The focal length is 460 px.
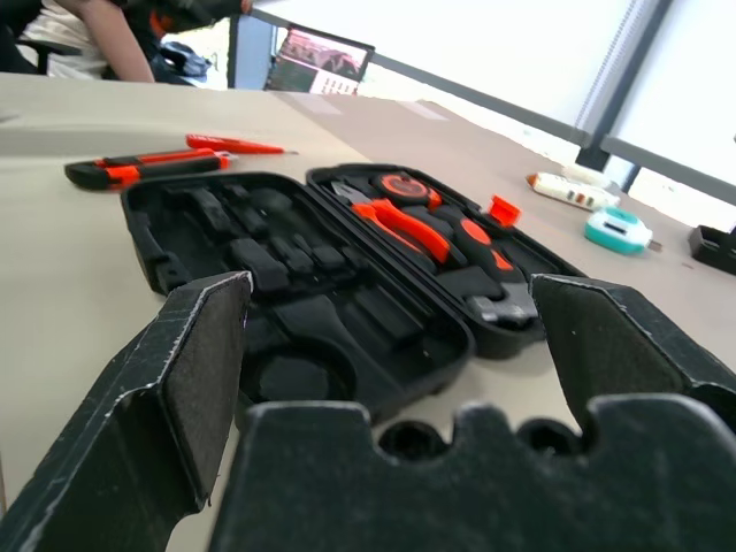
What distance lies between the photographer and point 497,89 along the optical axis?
94.9 cm

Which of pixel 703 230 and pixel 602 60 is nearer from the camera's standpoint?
pixel 703 230

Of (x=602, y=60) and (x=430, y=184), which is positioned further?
(x=602, y=60)

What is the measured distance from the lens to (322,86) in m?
1.035

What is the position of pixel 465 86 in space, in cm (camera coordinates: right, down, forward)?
(22.8, -41.1, 98.3)

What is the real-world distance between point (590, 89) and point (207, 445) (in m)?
0.987

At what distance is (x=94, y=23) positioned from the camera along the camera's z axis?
2.886ft

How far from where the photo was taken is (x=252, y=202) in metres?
0.360

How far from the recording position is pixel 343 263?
0.306 m

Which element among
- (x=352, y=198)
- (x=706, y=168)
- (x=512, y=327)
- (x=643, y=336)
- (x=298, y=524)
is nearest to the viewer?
(x=298, y=524)

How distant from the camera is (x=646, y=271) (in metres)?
0.460

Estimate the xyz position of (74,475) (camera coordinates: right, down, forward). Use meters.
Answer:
(-0.033, 0.023, 0.053)

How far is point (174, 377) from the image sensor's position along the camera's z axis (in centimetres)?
6.1

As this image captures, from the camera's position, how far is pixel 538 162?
29.65 inches

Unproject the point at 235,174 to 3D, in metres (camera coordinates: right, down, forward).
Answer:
(-0.100, -0.081, 0.363)

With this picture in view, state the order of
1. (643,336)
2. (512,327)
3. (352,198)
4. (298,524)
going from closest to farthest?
1. (298,524)
2. (643,336)
3. (512,327)
4. (352,198)

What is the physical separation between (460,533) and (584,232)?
542 mm

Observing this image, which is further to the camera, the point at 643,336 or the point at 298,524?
the point at 643,336

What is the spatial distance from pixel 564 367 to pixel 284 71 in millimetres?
1151

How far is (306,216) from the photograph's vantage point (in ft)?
1.164

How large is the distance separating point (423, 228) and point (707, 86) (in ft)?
2.391

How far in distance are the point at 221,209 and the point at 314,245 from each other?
74mm

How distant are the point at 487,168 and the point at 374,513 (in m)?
0.652
